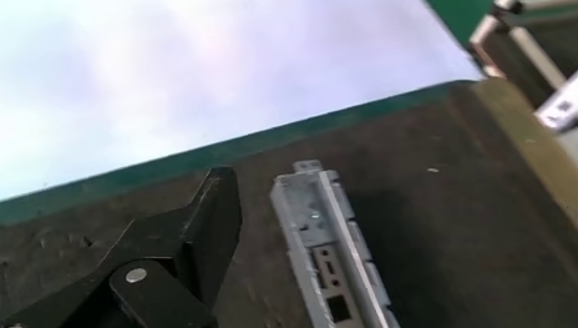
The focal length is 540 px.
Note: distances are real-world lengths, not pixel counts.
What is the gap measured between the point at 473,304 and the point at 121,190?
198 millimetres

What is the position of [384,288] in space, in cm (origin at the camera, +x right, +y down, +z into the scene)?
(4.8, 6.2, 26.8)

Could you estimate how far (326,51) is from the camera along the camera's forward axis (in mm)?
530

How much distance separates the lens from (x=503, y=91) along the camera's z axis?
0.39 metres

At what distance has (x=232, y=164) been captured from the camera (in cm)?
31.3

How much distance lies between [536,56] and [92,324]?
111.4 cm

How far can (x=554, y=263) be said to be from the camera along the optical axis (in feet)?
1.04

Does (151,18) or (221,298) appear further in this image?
(151,18)

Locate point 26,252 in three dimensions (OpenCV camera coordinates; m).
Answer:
(-0.115, 0.039, 0.263)

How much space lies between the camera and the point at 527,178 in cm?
35.2

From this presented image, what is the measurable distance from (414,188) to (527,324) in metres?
0.10

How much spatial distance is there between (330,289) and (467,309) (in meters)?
0.08

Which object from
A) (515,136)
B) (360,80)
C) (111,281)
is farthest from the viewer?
(360,80)

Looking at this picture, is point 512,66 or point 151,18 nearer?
point 151,18

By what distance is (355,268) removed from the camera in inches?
10.91

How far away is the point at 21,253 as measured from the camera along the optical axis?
26.2 centimetres

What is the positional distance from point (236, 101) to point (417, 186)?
0.632 ft

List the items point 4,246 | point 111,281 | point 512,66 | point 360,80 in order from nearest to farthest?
point 111,281 → point 4,246 → point 360,80 → point 512,66

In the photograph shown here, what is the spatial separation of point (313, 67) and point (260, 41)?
0.05m

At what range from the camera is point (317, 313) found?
26.3cm

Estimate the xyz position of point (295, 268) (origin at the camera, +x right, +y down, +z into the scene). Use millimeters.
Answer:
(4, 53, 281)

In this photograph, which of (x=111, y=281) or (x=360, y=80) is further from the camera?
(x=360, y=80)

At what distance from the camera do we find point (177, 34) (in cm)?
47.7
